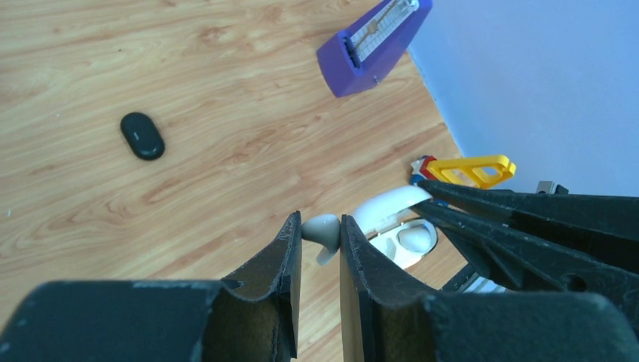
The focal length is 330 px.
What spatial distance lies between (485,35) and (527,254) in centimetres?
56.8

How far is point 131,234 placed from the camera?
16.01 inches

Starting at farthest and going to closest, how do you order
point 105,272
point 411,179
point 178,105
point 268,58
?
point 411,179 → point 268,58 → point 178,105 → point 105,272

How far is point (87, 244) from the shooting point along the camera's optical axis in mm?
386

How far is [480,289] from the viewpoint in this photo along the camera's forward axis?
614 mm

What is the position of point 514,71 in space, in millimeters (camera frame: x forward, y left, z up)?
(578, -338, 202)

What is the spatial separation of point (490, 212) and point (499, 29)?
0.538 metres

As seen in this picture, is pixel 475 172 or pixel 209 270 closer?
pixel 209 270

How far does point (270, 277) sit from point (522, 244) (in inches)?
5.16

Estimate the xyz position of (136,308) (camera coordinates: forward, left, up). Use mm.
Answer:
(33, 19, -13)

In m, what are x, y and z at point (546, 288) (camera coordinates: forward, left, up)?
(0.158, -0.109, -0.051)

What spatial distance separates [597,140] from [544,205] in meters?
0.508

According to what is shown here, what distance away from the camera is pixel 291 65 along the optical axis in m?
0.547

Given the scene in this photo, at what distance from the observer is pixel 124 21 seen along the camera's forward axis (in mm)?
450

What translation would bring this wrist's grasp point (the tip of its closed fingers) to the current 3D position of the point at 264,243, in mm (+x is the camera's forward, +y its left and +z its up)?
(323, 86, -68)

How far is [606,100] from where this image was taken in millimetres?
494

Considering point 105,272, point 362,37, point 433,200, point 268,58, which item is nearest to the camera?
point 433,200

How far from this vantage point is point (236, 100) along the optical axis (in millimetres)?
495

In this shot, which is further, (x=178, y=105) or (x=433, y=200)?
(x=178, y=105)

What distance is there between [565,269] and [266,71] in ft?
1.588

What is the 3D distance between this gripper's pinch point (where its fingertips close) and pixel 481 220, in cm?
8.1

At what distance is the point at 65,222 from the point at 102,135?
0.115m

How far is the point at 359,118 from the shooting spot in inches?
22.94

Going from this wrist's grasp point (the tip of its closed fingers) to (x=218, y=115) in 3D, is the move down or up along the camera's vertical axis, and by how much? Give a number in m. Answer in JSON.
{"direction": "up", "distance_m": 0.118}

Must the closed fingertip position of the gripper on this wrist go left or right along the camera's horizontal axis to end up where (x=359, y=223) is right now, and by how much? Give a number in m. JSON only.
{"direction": "right", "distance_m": 0.019}

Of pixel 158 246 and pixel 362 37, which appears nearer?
pixel 158 246

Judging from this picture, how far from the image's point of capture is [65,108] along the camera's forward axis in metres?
0.402
